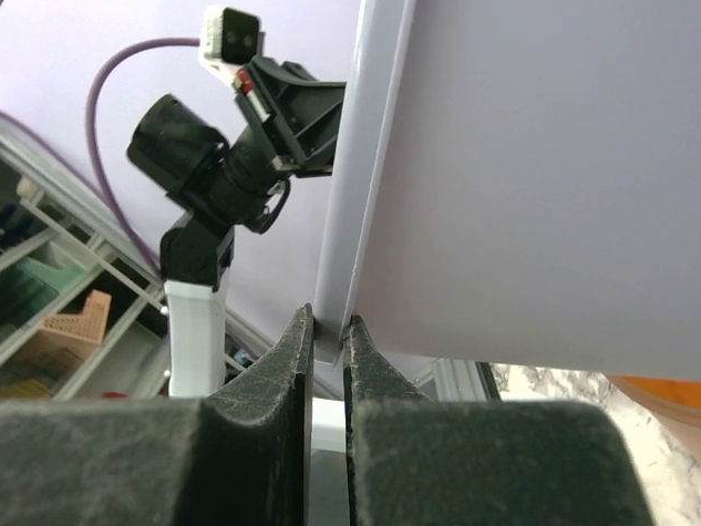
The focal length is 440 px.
1. What's the range from the camera to the spot at x=142, y=210? A rough figure will do.
73 centimeters.
2. Please tell me the depth of the spot at x=177, y=86 as seen from the camera. A rough figure will do.
64 centimeters.
3. Please tell me the depth of the spot at x=404, y=330 as seen from the camera. A rough figure will do.
16 centimeters.
4. Work out how far the spot at x=215, y=154 is from the camera's viewpoint. A rough figure will do.
39 centimeters.
5. Could you tell me how far apart the spot at x=71, y=333 and the spot at x=668, y=158 really are? A rough figure will do.
252 centimeters.
6. Which is more close to camera, the spot at x=71, y=333 or the spot at x=668, y=158?
The spot at x=668, y=158.
